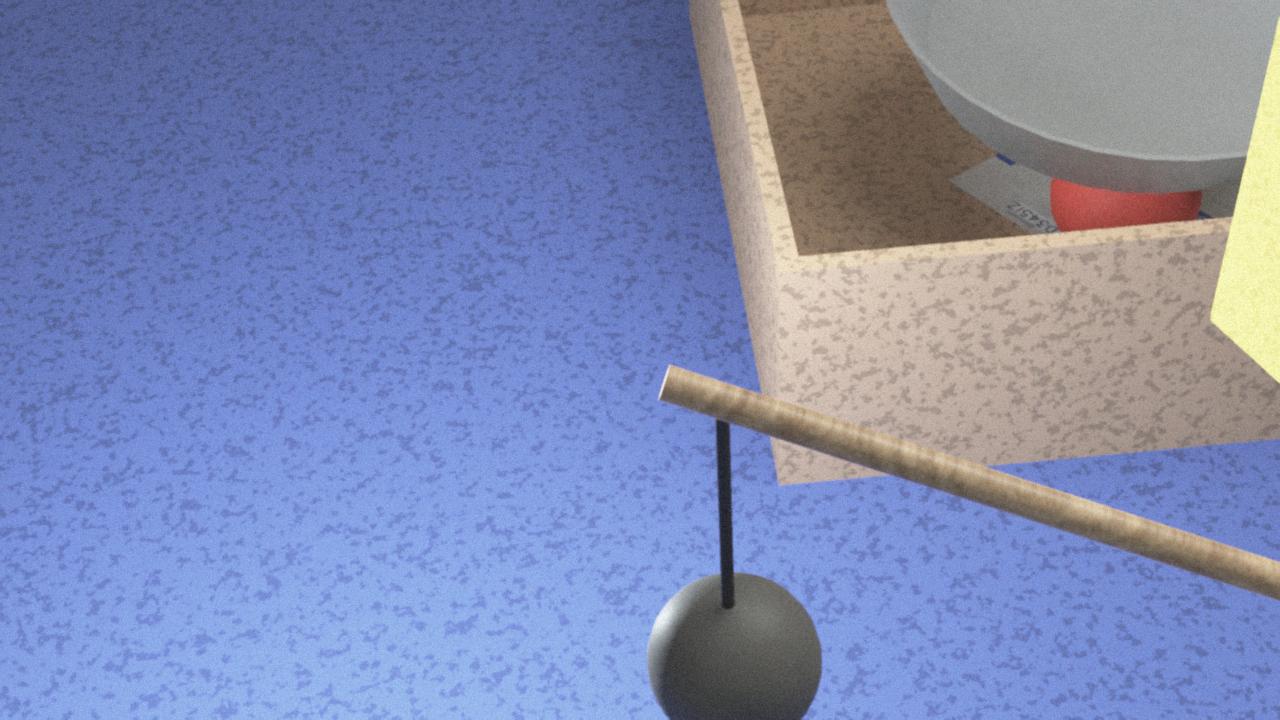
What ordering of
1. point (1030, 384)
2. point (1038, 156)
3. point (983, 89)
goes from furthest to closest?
point (983, 89) → point (1038, 156) → point (1030, 384)

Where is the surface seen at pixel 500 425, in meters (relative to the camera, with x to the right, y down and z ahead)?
(-0.064, 0.030, 0.763)

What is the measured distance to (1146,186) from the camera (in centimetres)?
74.4

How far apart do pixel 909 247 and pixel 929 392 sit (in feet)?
0.241

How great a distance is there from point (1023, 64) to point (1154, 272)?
18.1 centimetres

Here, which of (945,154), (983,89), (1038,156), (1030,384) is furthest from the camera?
(945,154)

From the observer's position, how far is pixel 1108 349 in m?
0.686

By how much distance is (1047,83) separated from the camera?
795 millimetres

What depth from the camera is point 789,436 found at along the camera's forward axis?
227 millimetres

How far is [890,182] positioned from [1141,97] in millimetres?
143

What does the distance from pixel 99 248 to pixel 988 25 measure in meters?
0.476

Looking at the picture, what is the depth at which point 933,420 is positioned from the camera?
0.706 metres

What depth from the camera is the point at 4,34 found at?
1054 millimetres

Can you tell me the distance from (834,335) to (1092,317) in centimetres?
10.6

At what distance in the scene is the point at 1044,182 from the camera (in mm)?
872

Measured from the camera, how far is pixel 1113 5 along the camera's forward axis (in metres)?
0.829

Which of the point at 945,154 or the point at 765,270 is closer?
the point at 765,270

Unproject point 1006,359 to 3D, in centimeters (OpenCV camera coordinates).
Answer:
(15.1, 0.0, 68.5)

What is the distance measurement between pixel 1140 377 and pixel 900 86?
305mm

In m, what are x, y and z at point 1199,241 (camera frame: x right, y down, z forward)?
(0.220, -0.047, 0.651)

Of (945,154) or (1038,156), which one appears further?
(945,154)

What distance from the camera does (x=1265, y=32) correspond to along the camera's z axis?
0.814 m

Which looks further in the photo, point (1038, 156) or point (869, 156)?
point (869, 156)
